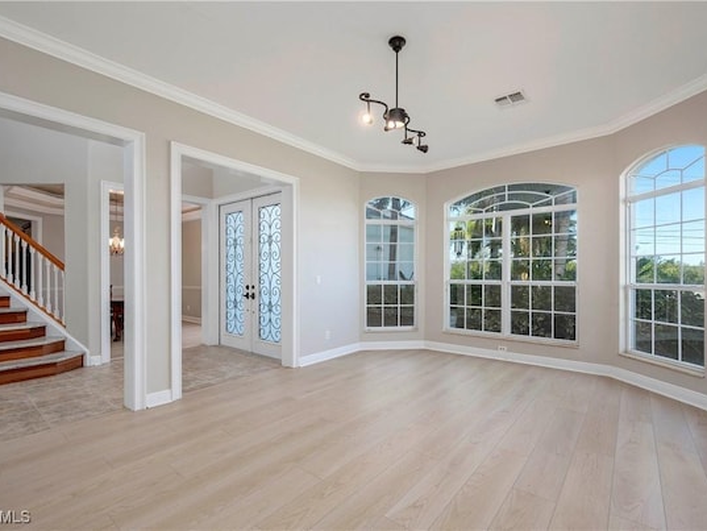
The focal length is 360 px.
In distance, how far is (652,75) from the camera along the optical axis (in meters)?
3.11

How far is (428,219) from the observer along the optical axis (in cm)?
586

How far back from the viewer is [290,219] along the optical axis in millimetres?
4763

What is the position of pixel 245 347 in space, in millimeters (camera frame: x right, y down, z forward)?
(-1681, 1281, 5740)

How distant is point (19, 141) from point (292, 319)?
15.3 ft

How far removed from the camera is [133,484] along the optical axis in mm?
2183

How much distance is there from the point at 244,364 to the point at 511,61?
14.9ft

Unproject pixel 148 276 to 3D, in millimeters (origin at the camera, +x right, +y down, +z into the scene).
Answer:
(-1863, 97, 3368)

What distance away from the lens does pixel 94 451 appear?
101 inches

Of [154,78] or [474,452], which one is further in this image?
[154,78]

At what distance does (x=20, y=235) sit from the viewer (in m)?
5.44

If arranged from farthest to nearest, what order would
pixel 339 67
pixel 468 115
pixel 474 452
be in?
1. pixel 468 115
2. pixel 339 67
3. pixel 474 452

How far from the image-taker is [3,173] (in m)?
5.30

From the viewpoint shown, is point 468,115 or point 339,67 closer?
point 339,67

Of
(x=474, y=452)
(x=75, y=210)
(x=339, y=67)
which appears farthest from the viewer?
(x=75, y=210)

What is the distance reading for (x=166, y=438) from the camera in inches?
109

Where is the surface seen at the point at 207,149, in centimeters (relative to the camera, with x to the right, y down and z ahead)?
(-150, -119, 380)

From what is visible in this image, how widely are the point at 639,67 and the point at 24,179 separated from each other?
7.43m

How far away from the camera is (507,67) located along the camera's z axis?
3.03m

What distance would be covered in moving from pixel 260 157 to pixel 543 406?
3.99 meters

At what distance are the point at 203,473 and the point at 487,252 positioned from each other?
4.49 meters

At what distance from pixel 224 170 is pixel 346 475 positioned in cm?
336

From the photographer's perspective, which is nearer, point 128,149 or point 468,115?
point 128,149
